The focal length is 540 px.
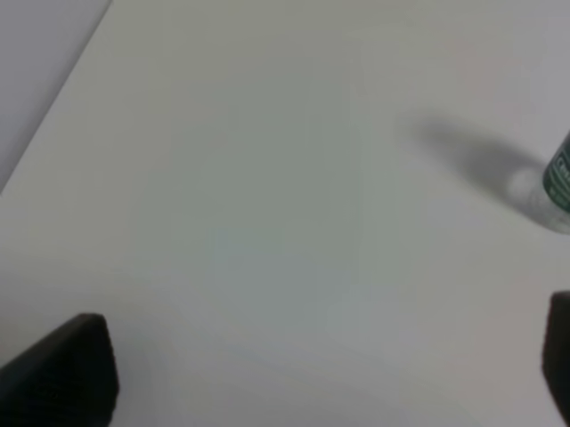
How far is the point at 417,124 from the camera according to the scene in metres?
0.500

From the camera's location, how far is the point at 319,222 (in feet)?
1.414

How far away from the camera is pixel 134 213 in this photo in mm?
432

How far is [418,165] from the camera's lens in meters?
0.471

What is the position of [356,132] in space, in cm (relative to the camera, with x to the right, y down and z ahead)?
(6.6, -7.0, 49.0)

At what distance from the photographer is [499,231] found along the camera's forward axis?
1.416 feet

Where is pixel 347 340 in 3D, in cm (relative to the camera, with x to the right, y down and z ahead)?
(4.4, 8.9, 37.2)

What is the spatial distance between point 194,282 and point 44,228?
0.421 feet

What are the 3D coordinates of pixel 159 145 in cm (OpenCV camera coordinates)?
(-10.9, -5.7, 47.4)

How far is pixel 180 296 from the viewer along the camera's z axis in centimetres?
38.8

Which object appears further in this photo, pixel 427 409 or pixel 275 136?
pixel 275 136

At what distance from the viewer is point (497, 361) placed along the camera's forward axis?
1.200 feet

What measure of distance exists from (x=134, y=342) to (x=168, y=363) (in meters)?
0.029

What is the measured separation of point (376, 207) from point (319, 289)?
9.1 centimetres

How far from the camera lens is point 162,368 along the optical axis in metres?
0.355

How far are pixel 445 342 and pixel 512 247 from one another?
103 millimetres

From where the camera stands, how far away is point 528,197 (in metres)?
0.454

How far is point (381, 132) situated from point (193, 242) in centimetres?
20.0

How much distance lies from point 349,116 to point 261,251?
16.8cm
